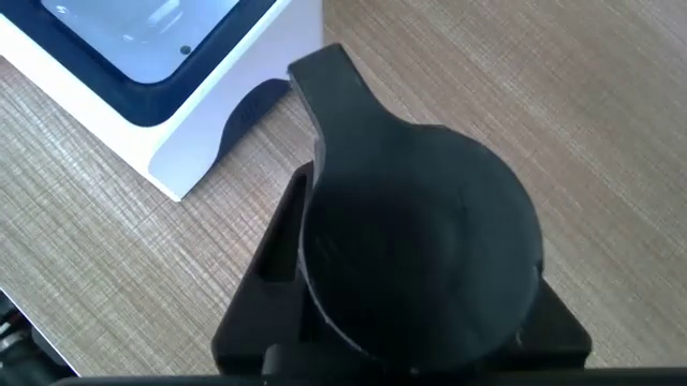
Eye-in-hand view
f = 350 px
Query: Compare the depth of the spot at (x=162, y=209) and the spot at (x=640, y=52). Which is farther?
Result: I'd go with the spot at (x=640, y=52).
Query: Which sits closer to the camera, the spot at (x=25, y=142) or the spot at (x=82, y=99), in this frame?
Result: Pretty sure it's the spot at (x=82, y=99).
Query: Is the spot at (x=206, y=102) less than 55 millimeters out from the lens? Reply YES or NO.
Result: NO
Query: i need the depth for the spot at (x=127, y=123)
Use millimeters.
Result: It's about 112 millimeters away.
Query: What's the range from the camera to the spot at (x=46, y=53)? Use millimeters.
Result: It's about 113 millimeters away.
Query: I'm wondering how far the spot at (x=25, y=142) is from the spot at (x=46, y=53). Use millimeters.
Result: Approximately 79 millimeters.
